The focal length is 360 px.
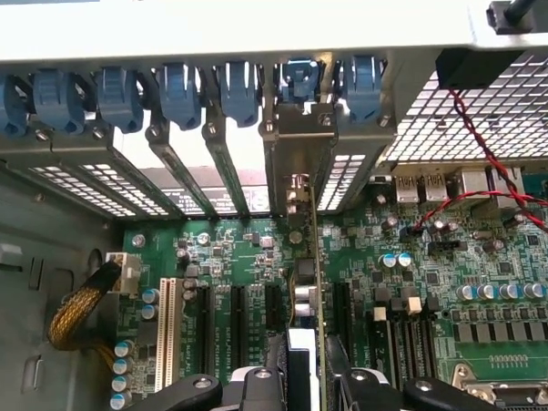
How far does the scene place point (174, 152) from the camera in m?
0.138

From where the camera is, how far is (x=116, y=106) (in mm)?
117

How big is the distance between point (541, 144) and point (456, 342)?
0.390 feet

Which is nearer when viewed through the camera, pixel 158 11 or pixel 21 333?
pixel 158 11

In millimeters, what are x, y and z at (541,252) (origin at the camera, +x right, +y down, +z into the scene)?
(168, 30, 222)

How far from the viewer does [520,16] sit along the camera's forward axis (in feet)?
0.290

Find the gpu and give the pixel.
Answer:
[308, 287]

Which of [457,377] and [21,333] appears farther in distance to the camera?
[457,377]

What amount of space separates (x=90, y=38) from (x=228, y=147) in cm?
5.7

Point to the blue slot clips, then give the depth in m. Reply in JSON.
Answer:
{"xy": [299, 77], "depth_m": 0.122}

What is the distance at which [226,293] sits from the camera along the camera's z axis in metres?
0.218

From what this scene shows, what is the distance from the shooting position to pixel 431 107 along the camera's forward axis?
0.485 feet

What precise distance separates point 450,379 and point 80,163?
0.220 metres

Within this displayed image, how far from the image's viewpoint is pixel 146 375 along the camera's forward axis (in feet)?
0.672

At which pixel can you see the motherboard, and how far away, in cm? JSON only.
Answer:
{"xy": [438, 287], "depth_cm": 21.7}

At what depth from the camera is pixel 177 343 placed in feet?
0.681

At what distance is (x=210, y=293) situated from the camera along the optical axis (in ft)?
0.714

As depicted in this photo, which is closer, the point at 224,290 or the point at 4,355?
the point at 4,355

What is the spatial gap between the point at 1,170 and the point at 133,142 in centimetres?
5.6

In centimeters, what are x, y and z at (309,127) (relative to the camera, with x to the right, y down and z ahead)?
(1.2, -2.7, 12.6)
